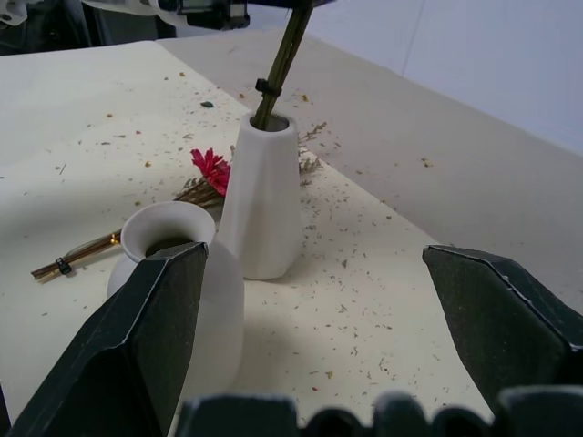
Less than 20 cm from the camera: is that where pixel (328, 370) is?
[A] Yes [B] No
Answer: [B]
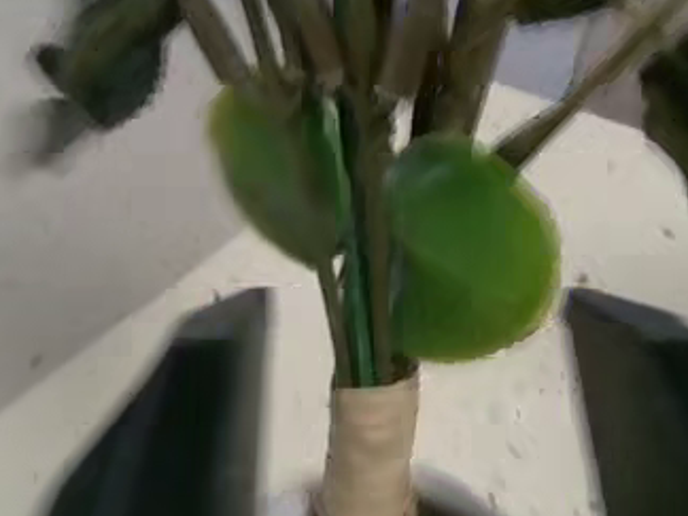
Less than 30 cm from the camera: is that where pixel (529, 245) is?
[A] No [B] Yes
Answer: [B]
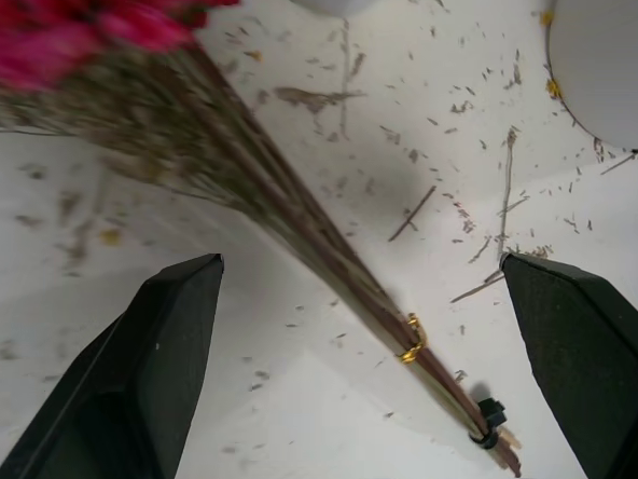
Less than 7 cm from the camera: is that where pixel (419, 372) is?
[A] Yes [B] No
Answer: [B]
